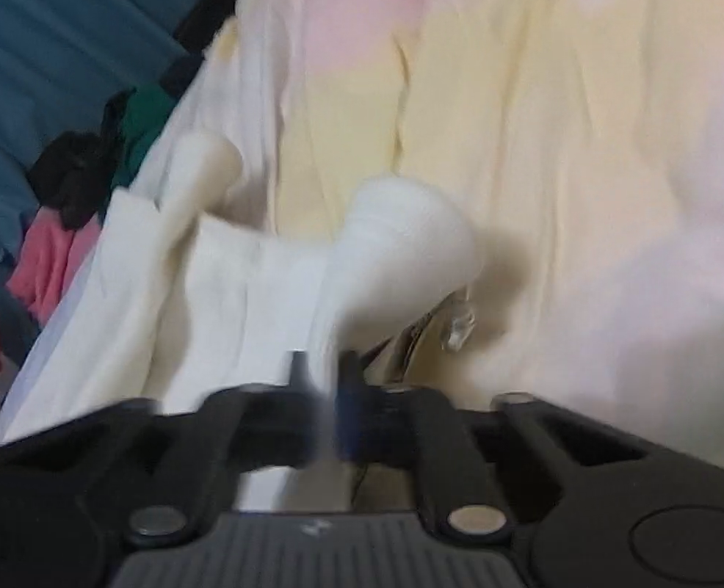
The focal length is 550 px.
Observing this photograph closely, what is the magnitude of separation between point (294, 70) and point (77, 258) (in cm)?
102.3

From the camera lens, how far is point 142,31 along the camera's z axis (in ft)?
4.54

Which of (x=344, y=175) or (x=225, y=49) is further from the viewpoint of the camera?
(x=225, y=49)

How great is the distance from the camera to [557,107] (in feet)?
0.67

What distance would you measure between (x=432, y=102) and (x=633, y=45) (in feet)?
0.34

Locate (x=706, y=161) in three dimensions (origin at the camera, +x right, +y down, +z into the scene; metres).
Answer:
(0.115, -0.040, 0.151)

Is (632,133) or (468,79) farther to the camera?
(468,79)

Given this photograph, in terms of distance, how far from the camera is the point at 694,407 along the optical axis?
0.13 meters

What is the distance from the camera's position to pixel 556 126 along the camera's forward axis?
0.20 meters

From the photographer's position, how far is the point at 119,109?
1.16 metres

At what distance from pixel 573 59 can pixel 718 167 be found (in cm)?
8.7

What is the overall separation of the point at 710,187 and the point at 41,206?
5.213 ft

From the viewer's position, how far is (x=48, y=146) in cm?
134.3

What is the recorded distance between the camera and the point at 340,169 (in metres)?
0.29

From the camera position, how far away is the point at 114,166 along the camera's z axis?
114.3cm

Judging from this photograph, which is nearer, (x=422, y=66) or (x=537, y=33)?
(x=537, y=33)

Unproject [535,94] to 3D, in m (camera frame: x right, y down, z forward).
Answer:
(0.075, -0.083, 0.214)

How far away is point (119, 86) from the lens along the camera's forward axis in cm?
142.4

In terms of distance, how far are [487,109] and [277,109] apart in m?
0.18

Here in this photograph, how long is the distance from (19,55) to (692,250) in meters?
1.68

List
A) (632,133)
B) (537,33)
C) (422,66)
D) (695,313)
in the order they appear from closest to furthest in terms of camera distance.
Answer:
(695,313) < (632,133) < (537,33) < (422,66)

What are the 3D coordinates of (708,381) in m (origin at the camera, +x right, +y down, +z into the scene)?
(0.098, 0.027, 0.132)

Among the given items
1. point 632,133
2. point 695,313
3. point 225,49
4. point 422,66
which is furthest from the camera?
point 225,49
